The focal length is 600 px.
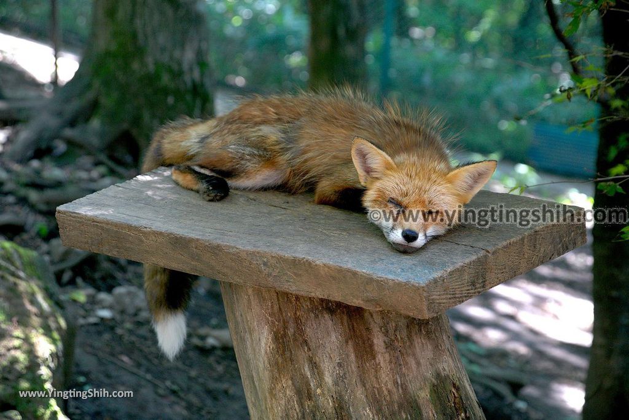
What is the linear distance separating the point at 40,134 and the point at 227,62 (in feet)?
20.0

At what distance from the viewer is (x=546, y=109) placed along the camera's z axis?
9.34 metres

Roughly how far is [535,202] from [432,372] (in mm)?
901

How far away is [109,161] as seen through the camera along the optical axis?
5004 mm

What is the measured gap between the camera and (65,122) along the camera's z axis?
5.02 metres

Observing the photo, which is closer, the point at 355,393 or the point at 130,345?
the point at 355,393

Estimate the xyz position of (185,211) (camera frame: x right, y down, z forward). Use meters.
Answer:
(-0.55, 0.01, 2.56)

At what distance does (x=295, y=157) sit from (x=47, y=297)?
1.51 m

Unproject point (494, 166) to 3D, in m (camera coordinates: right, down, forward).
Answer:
(0.72, -0.17, 2.39)

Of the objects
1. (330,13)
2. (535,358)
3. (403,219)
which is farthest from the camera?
(330,13)

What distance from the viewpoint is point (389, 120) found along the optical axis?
293 centimetres

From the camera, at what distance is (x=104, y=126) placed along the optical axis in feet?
16.4

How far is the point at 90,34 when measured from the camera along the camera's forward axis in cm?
504

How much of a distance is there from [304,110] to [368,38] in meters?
7.84

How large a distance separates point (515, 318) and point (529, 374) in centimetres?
90

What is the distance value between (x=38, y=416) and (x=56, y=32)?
4.01 meters

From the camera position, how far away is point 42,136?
4.98 metres

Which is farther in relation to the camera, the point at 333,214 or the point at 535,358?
the point at 535,358

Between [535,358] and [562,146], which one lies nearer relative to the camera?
[535,358]

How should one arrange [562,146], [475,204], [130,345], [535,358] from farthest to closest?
1. [562,146]
2. [535,358]
3. [130,345]
4. [475,204]

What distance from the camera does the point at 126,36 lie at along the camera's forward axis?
4836 millimetres

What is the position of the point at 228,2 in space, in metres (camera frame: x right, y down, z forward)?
(-1.61, -3.88, 11.14)

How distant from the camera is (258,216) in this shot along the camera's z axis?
256 cm
